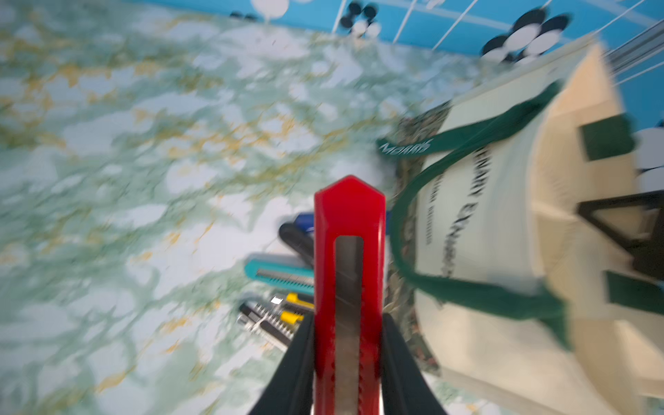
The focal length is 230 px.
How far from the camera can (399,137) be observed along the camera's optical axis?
1.275 feet

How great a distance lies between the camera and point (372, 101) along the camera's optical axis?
0.390 metres

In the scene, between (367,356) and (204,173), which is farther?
(204,173)

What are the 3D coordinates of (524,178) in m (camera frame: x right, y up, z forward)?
(0.133, 0.011, 0.172)

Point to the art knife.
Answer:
[349,251]

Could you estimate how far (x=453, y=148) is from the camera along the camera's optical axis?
260mm

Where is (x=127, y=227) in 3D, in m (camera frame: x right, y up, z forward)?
(-0.252, -0.036, 0.270)

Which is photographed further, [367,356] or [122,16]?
[122,16]

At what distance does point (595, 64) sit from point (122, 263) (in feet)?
1.706

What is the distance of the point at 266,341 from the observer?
0.281 m

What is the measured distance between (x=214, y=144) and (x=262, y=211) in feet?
0.353

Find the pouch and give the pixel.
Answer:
(502, 215)

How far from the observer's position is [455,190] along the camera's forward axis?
230 millimetres

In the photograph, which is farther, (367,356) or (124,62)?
(124,62)

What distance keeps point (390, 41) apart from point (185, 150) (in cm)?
38.6

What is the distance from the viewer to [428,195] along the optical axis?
25.8 cm

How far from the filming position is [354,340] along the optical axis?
8.2cm

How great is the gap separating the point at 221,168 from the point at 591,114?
435 mm

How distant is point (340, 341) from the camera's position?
0.269ft
